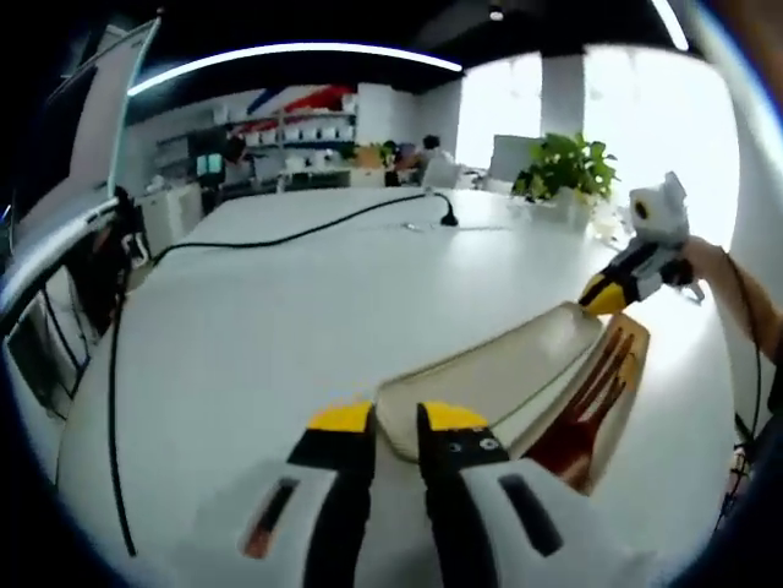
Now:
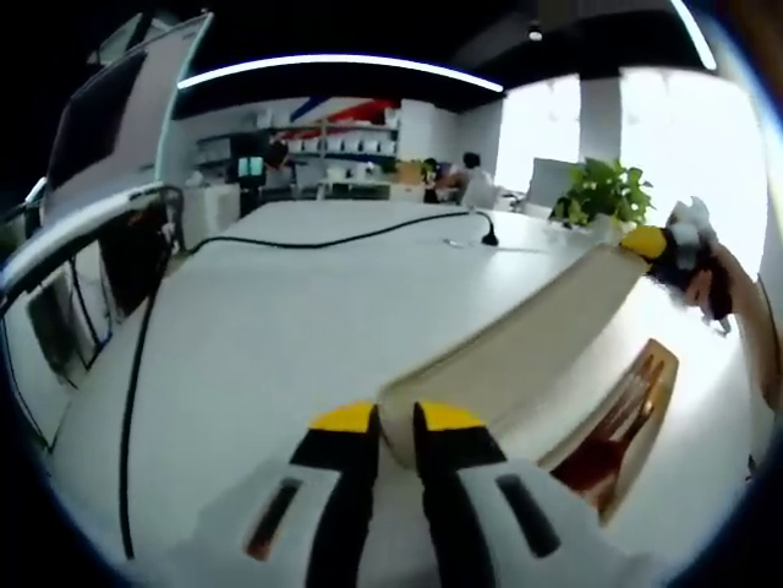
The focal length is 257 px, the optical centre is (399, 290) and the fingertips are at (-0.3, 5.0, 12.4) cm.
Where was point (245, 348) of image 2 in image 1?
[216, 354]
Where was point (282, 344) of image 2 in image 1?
[251, 346]
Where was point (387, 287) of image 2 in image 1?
[347, 278]
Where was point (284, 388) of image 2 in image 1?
[260, 390]
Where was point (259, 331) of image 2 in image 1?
[228, 335]
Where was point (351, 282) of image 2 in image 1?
[312, 276]
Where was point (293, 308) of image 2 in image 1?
[258, 308]
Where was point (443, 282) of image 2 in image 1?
[403, 268]
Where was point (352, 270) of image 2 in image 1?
[313, 263]
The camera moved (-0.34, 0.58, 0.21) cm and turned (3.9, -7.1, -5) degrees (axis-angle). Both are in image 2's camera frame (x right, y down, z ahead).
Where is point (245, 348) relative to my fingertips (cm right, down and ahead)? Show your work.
In image 1: (216, 354)
Lens distortion: too large to triangulate
Depth ~ 15.7 cm
Right of the camera ~ -11.1 cm
Down from the camera ~ 4.2 cm
Offset = (right, down, depth) - fingertips = (-11.1, 4.2, 15.7) - (-0.3, 5.0, 12.4) = (-10.8, -0.8, 3.3) cm
Between the fingers? no
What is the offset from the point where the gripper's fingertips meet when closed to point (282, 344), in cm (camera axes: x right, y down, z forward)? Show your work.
In image 1: (251, 346)
Lens distortion: too large to triangulate
Depth ~ 16.8 cm
Right of the camera ~ -8.4 cm
Down from the camera ~ 3.9 cm
Offset = (right, down, depth) - fingertips = (-8.4, 3.9, 16.8) - (-0.3, 5.0, 12.4) = (-8.1, -1.1, 4.4) cm
Between the fingers? no
